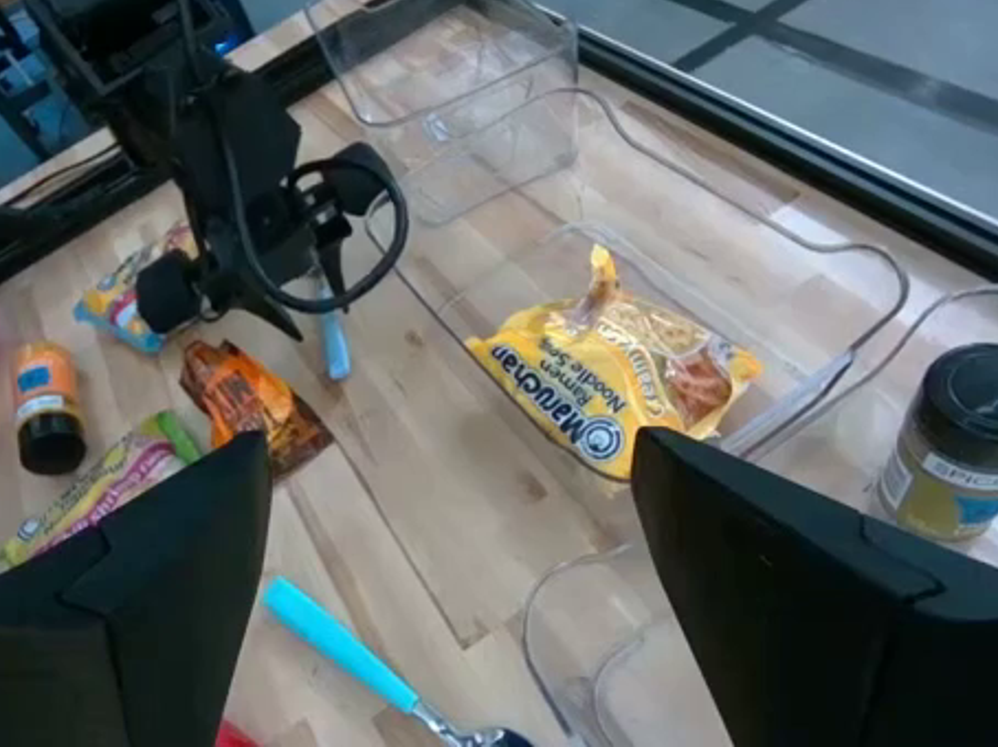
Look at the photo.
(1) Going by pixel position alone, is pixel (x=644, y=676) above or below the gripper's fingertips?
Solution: below
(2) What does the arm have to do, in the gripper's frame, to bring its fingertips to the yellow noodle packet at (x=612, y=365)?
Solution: right by 10.2 cm; down by 8.9 cm; forward by 26.2 cm
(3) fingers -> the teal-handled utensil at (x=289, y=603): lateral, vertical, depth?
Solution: left by 7.4 cm; down by 21.9 cm; forward by 22.9 cm
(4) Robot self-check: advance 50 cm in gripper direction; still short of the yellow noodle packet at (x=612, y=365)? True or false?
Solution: false
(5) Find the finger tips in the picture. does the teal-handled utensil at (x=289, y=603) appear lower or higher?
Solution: lower
